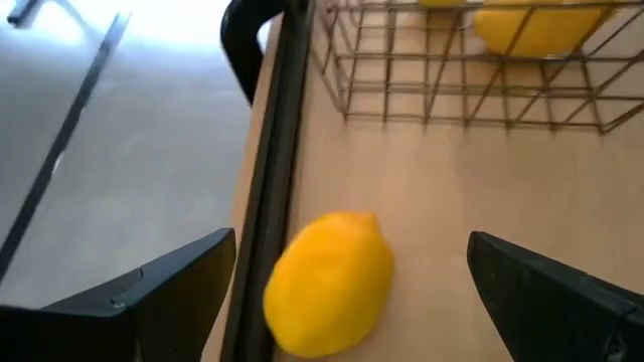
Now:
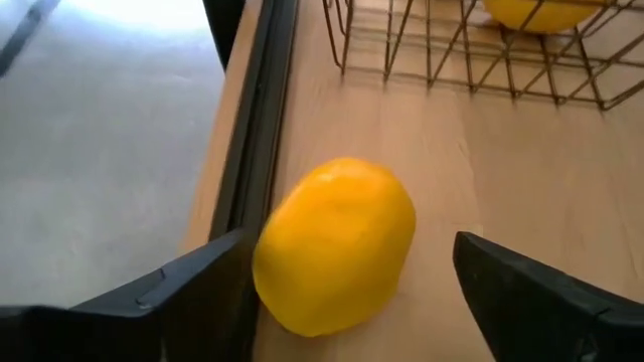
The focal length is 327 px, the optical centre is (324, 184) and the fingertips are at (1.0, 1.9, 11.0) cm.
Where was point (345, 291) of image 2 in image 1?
[331, 323]
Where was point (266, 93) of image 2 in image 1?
[277, 149]
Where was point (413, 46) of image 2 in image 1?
[410, 86]
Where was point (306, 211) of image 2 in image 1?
[301, 261]
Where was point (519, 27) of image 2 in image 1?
[505, 53]
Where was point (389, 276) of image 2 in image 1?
[371, 307]
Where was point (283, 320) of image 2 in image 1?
[286, 346]
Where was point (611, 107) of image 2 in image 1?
[610, 129]
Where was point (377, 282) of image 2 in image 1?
[360, 313]
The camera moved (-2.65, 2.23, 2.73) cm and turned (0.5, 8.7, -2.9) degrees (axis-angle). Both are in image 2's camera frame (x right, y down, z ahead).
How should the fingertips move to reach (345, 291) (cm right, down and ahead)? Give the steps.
Match in image 1: (331, 323)
Lens distortion: small
Without the rotation = (331, 323) rotated by (-0.5, -8.7, 2.9) degrees = (274, 327)
Parallax in x = 274 - 345 = -71 px
Pixels from centre = 274 - 324 = -50 px
Depth = (focal length · move right - pixels from centre · move ahead) / parallax = (327 · (-2.65) - (-50) · 2.73) / (-71) = (-866.55 - (-136.5)) / (-71) = -730.05 / (-71) = 10.3 cm
Right of the camera = (x - centre x) · depth / focal length = (345 - 324) · 10.3 / 327 = 0.7 cm
Down from the camera = (y - centre y) · depth / focal length = (291 - 184) · 10.3 / 327 = 3.4 cm
From the fingertips = (right, down, depth) - fingertips = (0.7, 3.4, 10.3) - (1.0, 1.9, 11.0) = (-0.3, 1.5, -0.7) cm
Would closing now pinch that exact spot? maybe
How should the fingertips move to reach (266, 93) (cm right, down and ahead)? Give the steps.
Match in image 1: (277, 149)
Lens distortion: small
Without the rotation = (277, 149) rotated by (-0.5, -8.7, 2.9) degrees = (227, 147)
Parallax in y = 147 - 93 = 54 px
Pixels from centre = 147 - 184 = -37 px
Depth = (focal length · move down - pixels from centre · move ahead) / parallax = (327 · 2.23 - (-37) · 2.73) / 54 = (729.21 - (-101.01)) / 54 = 830.22 / 54 = 15.4 cm
Right of the camera = (x - centre x) · depth / focal length = (266 - 324) · 15.4 / 327 = -2.7 cm
Down from the camera = (y - centre y) · depth / focal length = (93 - 184) · 15.4 / 327 = -4.3 cm
From the fingertips = (right, down, depth) - fingertips = (-2.7, -4.3, 15.4) - (1.0, 1.9, 11.0) = (-3.7, -6.2, 4.4) cm
Would closing now pinch that exact spot? no
